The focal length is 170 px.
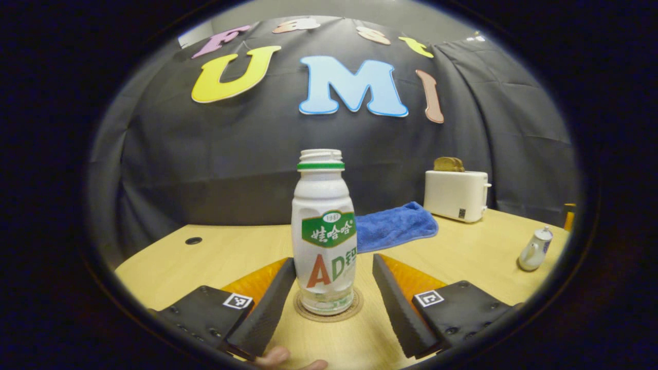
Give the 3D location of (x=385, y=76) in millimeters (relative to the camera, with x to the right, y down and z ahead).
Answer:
(206, -496, 480)

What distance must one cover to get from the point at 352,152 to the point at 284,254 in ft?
1.246

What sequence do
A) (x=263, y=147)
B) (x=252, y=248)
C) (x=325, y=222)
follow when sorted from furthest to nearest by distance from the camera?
(x=263, y=147) > (x=252, y=248) > (x=325, y=222)

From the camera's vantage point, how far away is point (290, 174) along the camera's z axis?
0.480 meters

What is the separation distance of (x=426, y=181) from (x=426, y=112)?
1.114 ft

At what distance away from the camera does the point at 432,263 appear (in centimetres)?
24.2

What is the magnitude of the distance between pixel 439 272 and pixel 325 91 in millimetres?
611

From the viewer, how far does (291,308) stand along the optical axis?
15.9cm

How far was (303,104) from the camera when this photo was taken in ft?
1.455

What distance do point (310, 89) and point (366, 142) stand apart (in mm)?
272

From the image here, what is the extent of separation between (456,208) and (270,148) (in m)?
0.615

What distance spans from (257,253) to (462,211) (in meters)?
0.585

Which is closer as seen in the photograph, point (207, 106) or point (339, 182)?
point (339, 182)

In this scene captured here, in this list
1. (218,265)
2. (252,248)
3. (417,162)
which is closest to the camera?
(218,265)

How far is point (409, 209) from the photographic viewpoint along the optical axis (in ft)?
1.494

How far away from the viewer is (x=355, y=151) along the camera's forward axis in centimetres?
50.5

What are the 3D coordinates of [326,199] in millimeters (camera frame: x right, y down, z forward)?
(-4, 8, 110)

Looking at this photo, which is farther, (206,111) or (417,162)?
(417,162)

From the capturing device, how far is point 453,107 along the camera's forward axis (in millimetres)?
593

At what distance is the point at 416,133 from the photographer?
1.792ft

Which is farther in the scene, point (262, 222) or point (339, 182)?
point (262, 222)

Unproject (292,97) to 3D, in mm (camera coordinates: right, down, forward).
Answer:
(-124, -318, 434)

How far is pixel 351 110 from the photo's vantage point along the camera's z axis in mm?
478
